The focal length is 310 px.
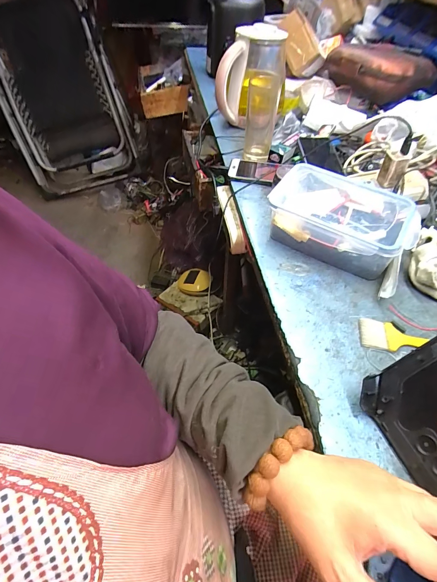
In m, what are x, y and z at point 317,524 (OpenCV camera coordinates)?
(0.078, 0.184, 0.243)

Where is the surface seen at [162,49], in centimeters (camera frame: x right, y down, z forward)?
(-26.0, -111.0, 142.0)

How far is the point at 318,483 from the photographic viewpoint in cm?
25.9

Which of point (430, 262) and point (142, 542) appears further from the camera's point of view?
point (430, 262)

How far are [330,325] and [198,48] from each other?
1.314 meters

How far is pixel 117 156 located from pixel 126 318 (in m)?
1.901

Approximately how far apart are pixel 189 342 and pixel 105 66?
181.5cm

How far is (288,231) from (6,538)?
468 millimetres

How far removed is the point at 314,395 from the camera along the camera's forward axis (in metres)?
0.358

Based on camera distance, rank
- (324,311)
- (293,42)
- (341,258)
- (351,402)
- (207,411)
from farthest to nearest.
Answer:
(293,42), (341,258), (324,311), (351,402), (207,411)

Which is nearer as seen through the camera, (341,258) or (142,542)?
(142,542)

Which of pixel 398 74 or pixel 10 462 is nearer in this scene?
pixel 10 462

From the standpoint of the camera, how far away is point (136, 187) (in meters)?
1.950

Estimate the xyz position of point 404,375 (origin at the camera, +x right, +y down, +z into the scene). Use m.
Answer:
(0.198, 0.090, 0.330)

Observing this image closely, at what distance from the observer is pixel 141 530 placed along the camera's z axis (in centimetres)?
21.1

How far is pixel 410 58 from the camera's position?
0.716m

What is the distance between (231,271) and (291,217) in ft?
2.829

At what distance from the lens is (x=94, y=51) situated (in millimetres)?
1526

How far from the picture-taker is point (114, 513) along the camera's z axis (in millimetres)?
195

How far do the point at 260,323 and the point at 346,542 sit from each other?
0.990 metres

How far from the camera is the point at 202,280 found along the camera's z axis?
4.417 ft

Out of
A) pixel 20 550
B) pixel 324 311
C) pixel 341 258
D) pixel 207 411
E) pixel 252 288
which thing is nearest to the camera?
pixel 20 550

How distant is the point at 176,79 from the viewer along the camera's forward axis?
126.9 cm
